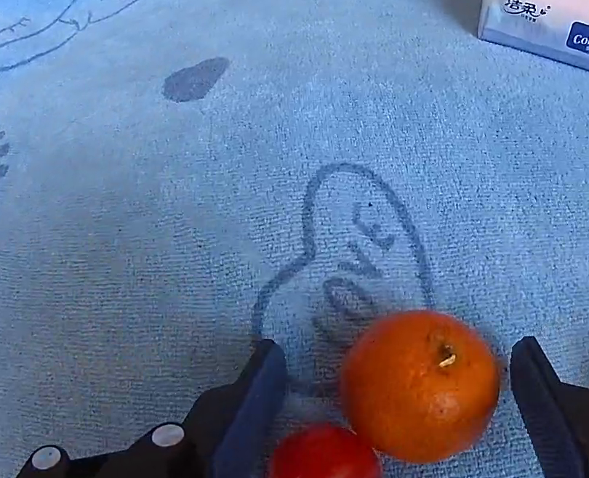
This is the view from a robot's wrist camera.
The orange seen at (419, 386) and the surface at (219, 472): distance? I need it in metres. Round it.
0.05 metres.
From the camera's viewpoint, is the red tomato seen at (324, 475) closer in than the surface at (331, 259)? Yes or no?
Yes.
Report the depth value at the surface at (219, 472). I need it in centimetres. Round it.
7 centimetres.
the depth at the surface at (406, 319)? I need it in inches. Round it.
4 inches.
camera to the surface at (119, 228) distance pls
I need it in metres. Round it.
0.16 metres.
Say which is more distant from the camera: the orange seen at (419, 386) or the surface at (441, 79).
The surface at (441, 79).
